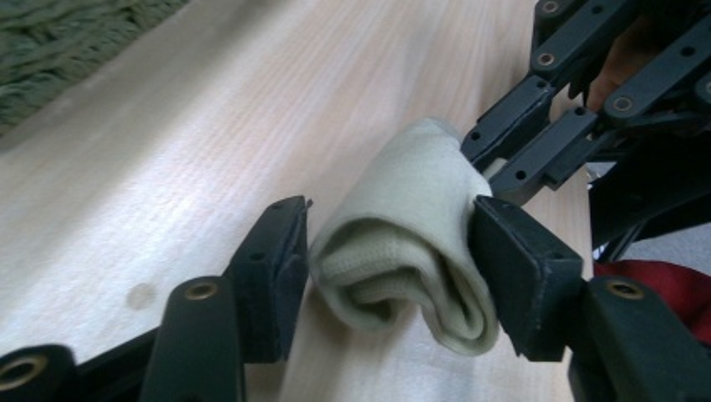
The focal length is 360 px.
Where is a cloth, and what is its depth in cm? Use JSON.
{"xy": [388, 255], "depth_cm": 7.7}
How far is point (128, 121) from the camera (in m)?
0.11
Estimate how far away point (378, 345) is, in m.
0.11
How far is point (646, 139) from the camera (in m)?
0.33
